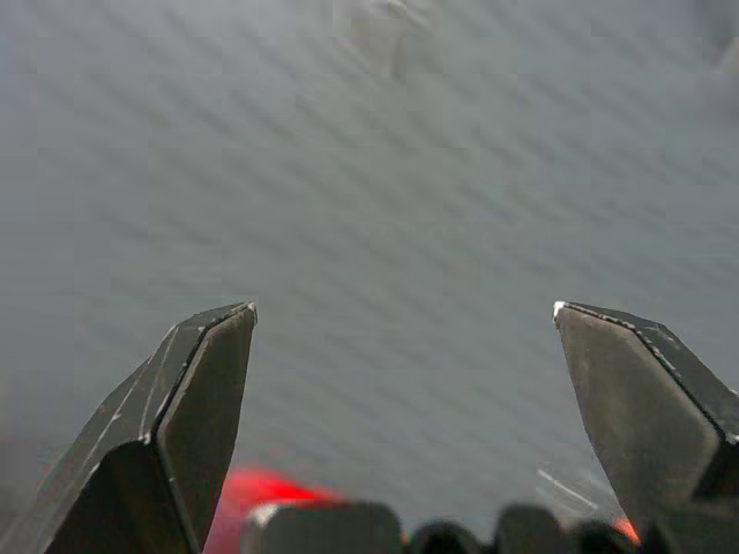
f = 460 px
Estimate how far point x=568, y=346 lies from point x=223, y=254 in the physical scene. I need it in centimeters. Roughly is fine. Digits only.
19

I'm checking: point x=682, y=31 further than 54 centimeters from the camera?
Nope

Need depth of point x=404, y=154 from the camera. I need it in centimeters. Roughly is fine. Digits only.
25

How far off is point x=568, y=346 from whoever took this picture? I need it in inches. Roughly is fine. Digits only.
4

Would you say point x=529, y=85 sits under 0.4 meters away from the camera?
Yep

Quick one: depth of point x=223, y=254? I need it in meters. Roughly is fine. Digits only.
0.24

